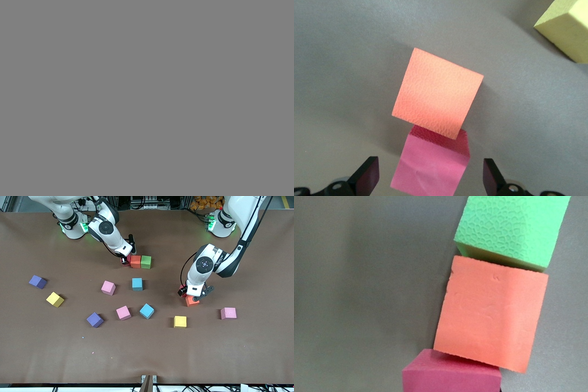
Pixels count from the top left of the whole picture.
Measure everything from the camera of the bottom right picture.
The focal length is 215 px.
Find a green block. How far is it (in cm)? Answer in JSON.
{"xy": [517, 217], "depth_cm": 13.0}
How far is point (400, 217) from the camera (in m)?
0.197
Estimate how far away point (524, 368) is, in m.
0.127
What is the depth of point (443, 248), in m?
0.191
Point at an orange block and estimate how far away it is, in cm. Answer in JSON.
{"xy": [492, 320], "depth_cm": 13.0}
